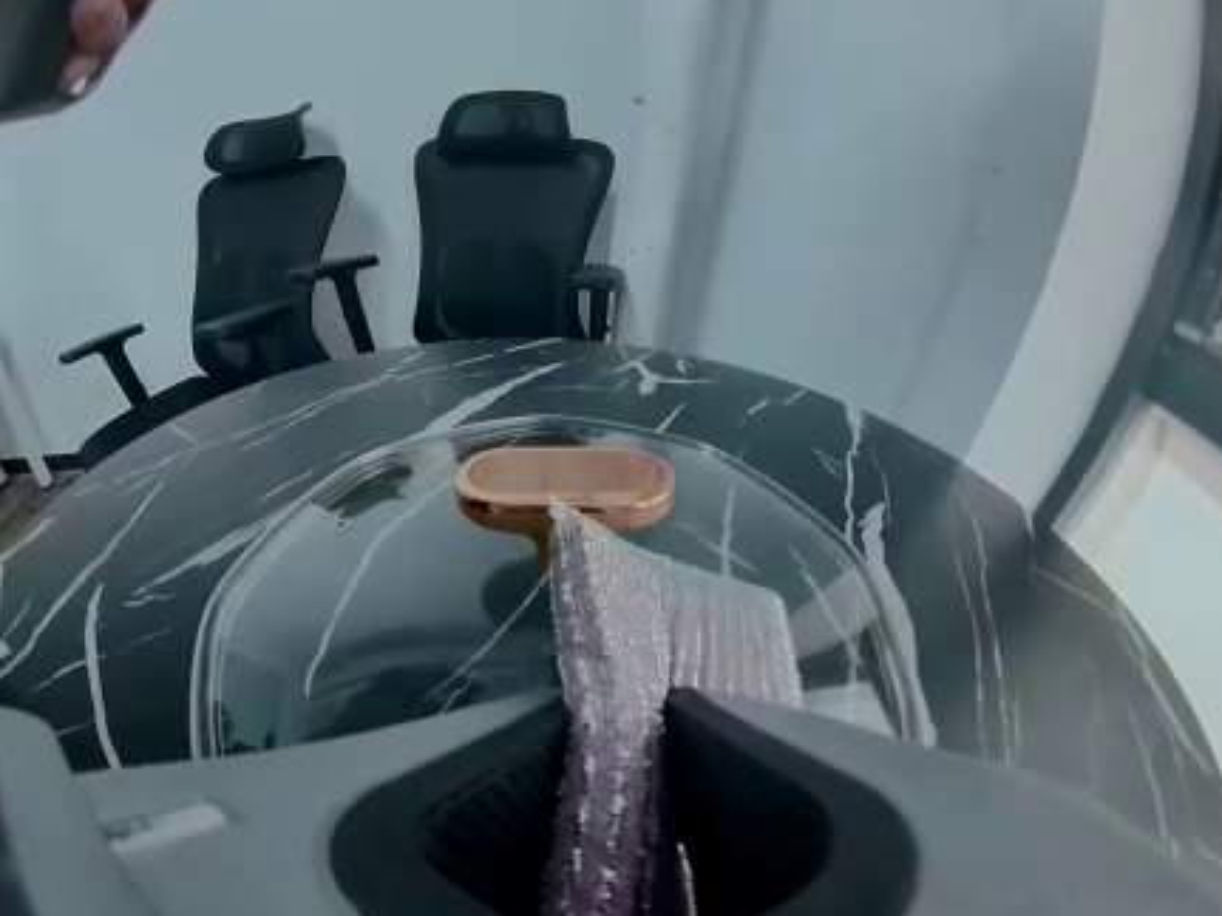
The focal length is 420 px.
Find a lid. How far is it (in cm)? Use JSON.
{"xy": [347, 596], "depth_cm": 16.5}
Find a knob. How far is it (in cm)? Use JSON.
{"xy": [565, 489], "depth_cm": 13.6}
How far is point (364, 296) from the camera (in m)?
1.059
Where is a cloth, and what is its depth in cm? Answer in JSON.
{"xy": [645, 659], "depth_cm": 10.4}
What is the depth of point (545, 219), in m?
0.978
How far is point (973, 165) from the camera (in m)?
0.307
